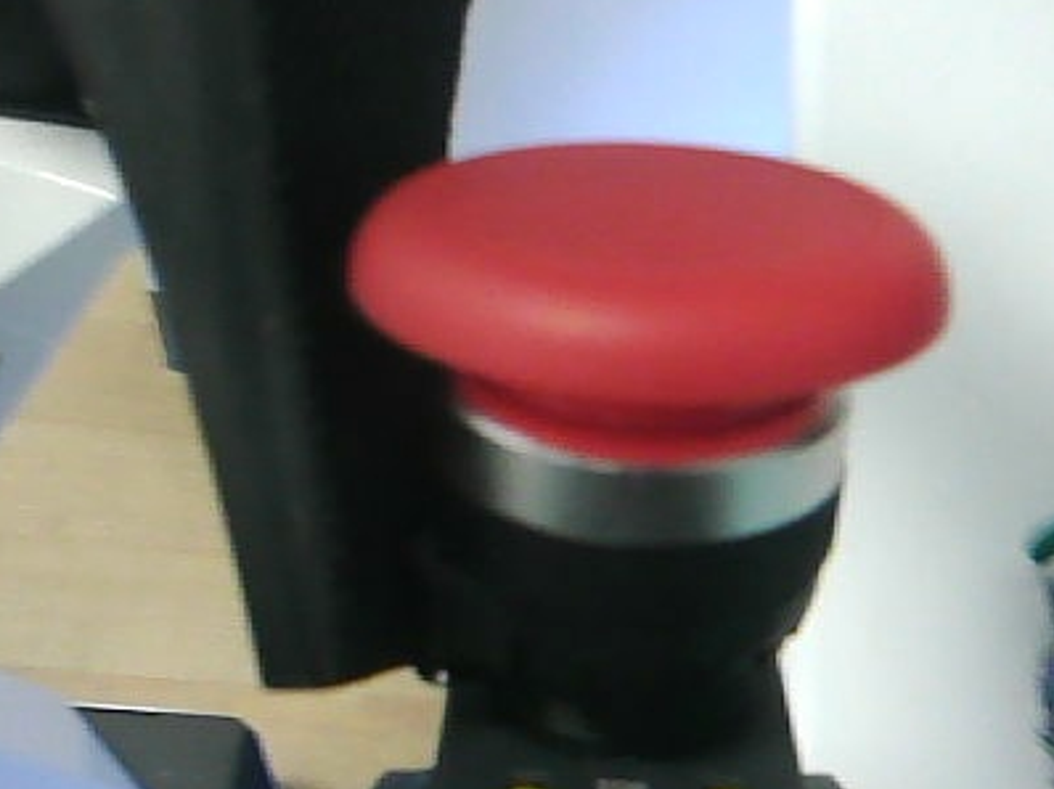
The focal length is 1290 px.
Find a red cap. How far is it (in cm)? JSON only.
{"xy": [631, 300], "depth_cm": 7.9}
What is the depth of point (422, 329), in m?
0.083
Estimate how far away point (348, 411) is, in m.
0.094
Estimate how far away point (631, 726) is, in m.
0.099
